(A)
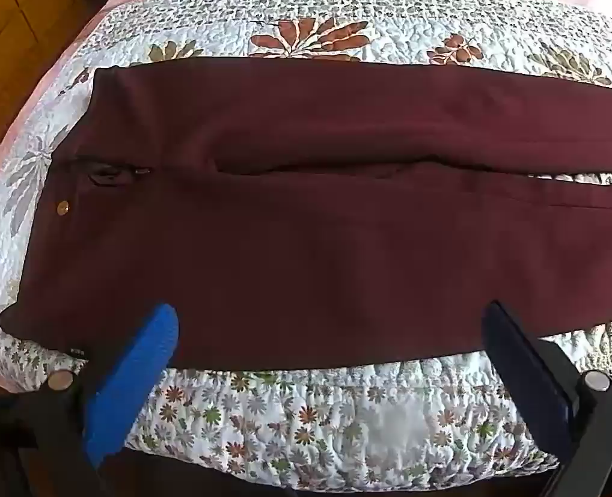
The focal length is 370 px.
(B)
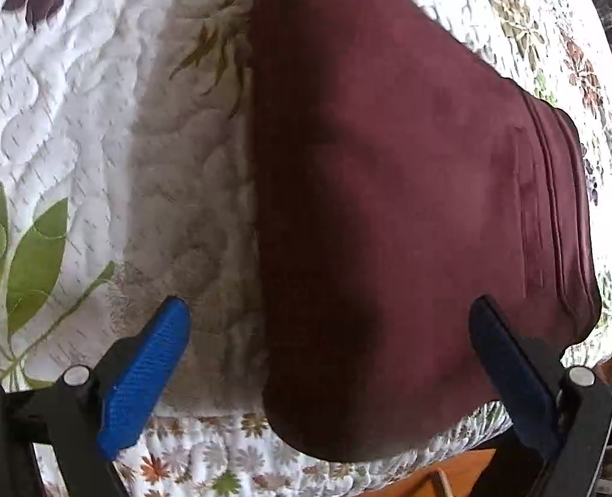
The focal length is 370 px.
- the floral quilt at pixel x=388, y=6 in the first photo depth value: 45.5 centimeters
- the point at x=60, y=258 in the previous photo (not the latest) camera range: 32.0 centimeters
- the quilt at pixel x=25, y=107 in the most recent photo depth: 11.9 centimeters
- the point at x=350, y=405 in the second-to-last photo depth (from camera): 24.6 centimeters
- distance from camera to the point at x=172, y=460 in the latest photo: 13.5 centimeters
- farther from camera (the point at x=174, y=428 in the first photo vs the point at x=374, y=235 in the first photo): The point at x=374, y=235 in the first photo
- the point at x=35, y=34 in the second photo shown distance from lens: 11.7 centimeters
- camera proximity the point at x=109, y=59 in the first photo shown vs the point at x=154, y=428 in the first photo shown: The point at x=154, y=428 in the first photo shown
